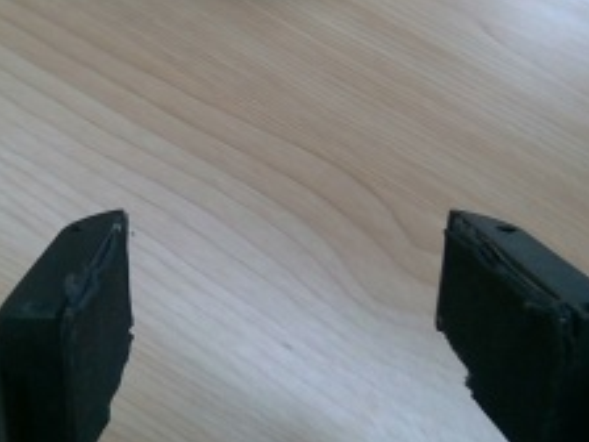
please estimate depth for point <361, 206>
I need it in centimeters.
20.5

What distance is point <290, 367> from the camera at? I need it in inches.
6.9

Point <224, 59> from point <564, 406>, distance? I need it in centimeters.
18.7

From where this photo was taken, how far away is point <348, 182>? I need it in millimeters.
208

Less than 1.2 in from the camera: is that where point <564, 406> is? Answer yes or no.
no

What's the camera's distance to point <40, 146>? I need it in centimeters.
19.9

